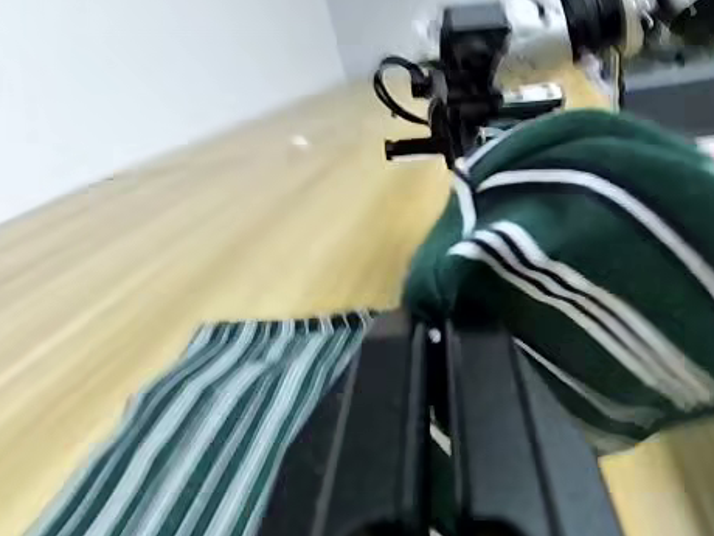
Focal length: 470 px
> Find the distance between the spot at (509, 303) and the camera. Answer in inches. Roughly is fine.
approximately 4 in
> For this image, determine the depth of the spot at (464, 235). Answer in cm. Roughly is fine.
approximately 9 cm
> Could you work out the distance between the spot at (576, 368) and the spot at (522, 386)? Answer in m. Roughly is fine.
approximately 0.04 m
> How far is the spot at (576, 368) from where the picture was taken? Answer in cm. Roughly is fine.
approximately 10 cm
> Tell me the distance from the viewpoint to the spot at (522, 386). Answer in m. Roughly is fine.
approximately 0.06 m
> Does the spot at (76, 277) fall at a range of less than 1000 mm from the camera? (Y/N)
Y
